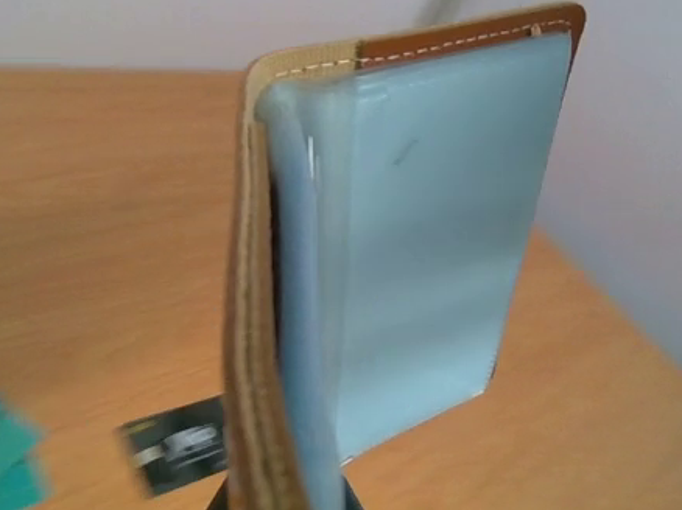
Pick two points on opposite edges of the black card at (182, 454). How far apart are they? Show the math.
Physical size: about 5.0 cm
Opposite edges: (168, 411), (191, 480)
Apparent size = sqrt((191 - 168)^2 + (480 - 411)^2) = 73 px
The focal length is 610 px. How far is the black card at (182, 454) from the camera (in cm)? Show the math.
Depth = focal length * physical size / apparent size = 610 * 5.0 / 73 = 41.8 cm
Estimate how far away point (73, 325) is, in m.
0.43
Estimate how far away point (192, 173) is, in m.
0.61
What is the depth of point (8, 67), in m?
0.60
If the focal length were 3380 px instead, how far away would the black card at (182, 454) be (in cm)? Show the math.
Depth = focal length * physical size / apparent size = 3380 * 5.0 / 73 = 231.5 cm
